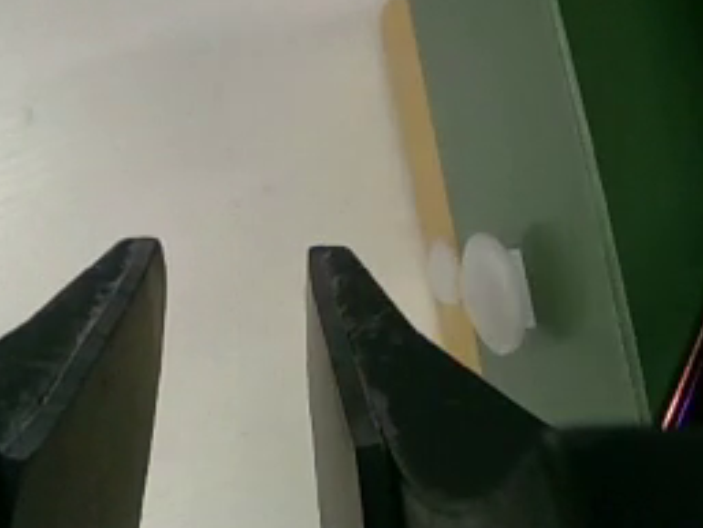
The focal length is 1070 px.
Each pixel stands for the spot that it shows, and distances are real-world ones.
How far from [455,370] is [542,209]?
10.6 centimetres

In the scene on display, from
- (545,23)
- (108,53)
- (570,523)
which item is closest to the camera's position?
(570,523)

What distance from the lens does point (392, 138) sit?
378 mm

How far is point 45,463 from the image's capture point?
0.079 metres

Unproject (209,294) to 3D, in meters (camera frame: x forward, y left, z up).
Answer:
(0.364, 0.049, -0.010)

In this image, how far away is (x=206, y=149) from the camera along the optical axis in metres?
0.365

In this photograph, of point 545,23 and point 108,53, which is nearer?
point 545,23

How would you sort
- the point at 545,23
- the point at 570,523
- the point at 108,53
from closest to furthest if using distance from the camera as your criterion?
the point at 570,523, the point at 545,23, the point at 108,53

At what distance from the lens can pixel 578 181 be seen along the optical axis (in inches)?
7.26

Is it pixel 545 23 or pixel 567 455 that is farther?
pixel 545 23

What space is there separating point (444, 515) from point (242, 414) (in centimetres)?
32.8

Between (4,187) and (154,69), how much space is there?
0.212 ft

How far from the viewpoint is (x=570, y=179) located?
0.188 m

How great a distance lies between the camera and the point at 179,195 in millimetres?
362

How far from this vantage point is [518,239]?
216 millimetres

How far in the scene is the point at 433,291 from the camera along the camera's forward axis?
0.376m

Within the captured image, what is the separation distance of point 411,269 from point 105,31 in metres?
0.135

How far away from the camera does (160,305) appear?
0.152 metres

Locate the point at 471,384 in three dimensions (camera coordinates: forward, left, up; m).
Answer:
(0.095, -0.010, -0.010)

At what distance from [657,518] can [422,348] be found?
69 millimetres

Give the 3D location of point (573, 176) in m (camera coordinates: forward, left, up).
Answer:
(0.186, -0.038, 0.015)

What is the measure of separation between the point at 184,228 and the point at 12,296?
6.1cm
